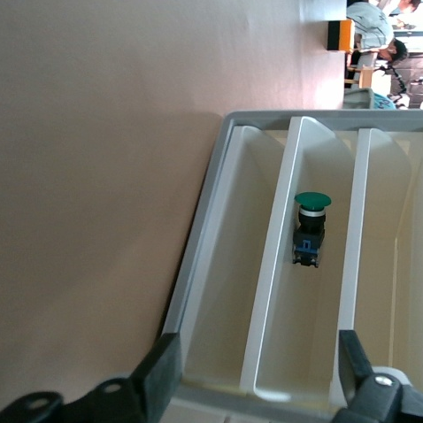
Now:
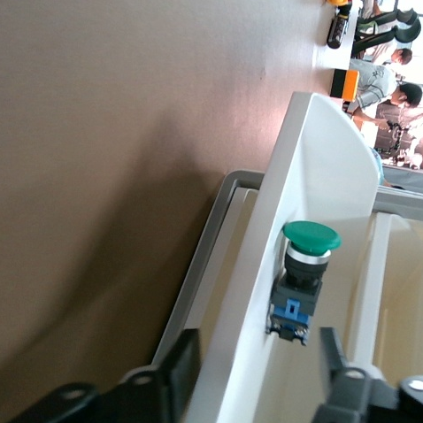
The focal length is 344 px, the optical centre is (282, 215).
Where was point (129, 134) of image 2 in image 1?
[128, 72]
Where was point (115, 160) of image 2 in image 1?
[120, 92]
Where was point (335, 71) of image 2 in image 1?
[329, 23]
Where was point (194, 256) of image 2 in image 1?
[202, 187]
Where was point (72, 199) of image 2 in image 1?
[90, 120]
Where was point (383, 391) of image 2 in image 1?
on the gripper
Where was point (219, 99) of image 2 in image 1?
[205, 46]
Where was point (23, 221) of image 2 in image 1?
[58, 132]
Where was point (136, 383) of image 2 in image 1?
on the gripper
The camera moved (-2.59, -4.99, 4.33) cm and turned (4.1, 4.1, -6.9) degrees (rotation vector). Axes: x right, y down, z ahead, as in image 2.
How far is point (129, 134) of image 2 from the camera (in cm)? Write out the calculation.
In image 1: (128, 72)
Lens distortion: small
Without the rotation = (128, 72) rotated by (-4.1, -4.1, 6.9) degrees = (120, 77)
Shift in y = 77 - 134 = -57 px
Pixels from centre = 77 - 215 = -138 px
Depth = (focal length * move down - pixels from centre * move ahead) / shift = (344 * (-4.99) - (-138) * 4.33) / (-57) = (-1716.56 - (-597.54)) / (-57) = -1119.02 / (-57) = 19.6 cm
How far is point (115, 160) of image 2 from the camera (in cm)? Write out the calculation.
In image 1: (120, 92)
Lens distortion: small
Without the rotation = (120, 92) rotated by (-4.1, -4.1, 6.9) degrees = (108, 95)
Shift in y = 95 - 160 = -65 px
Pixels from centre = 95 - 215 = -120 px
Depth = (focal length * move down - pixels from centre * move ahead) / shift = (344 * (-4.99) - (-120) * 4.33) / (-65) = (-1716.56 - (-519.6)) / (-65) = -1196.96 / (-65) = 18.4 cm
